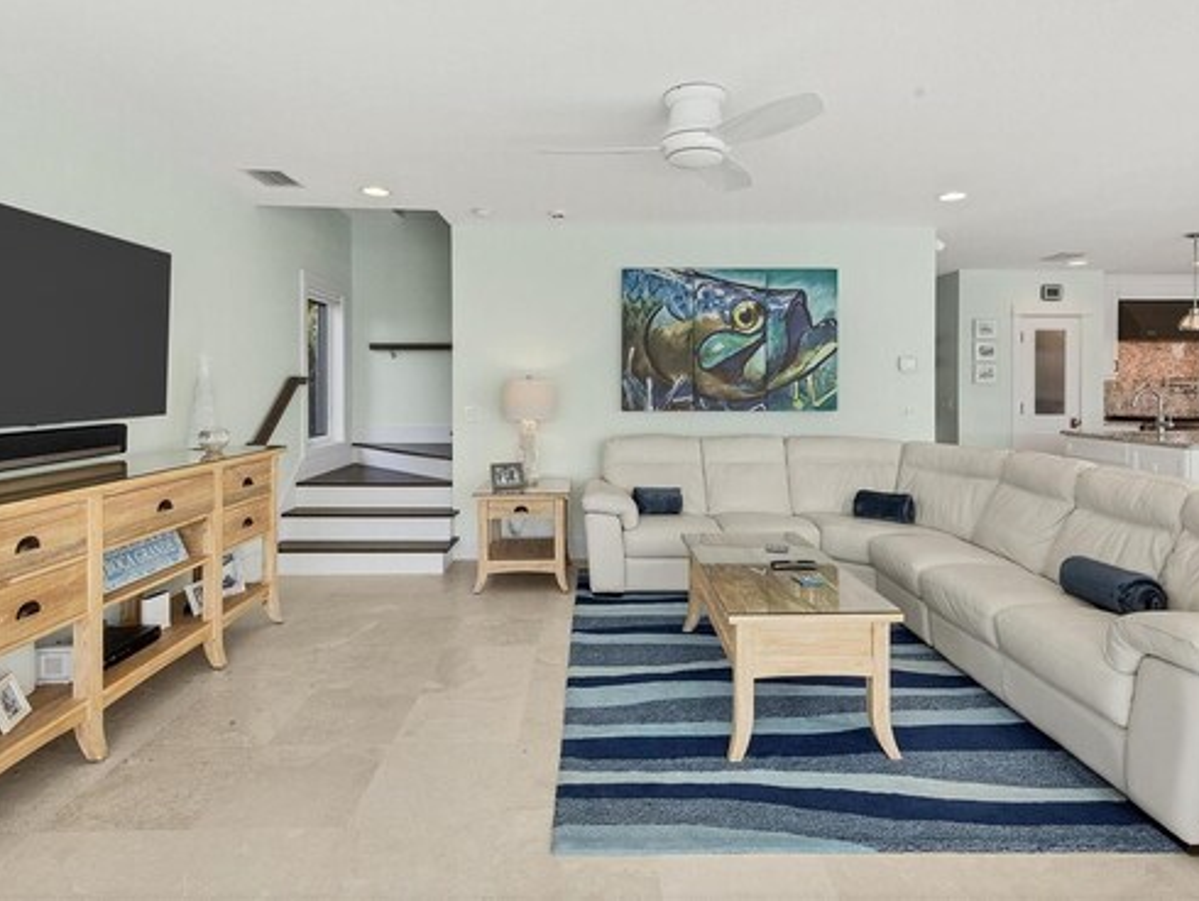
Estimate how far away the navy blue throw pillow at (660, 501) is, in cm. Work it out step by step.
Endpoints: (631, 499), (683, 499)
Real size ≈ 35.3 cm
Size in pixels = 683 − 631 = 52 px
Focal length ≈ 670 px
Distance = focal length × real size / size in pixels = 670 × 35.3 / 52 = 454.8 cm
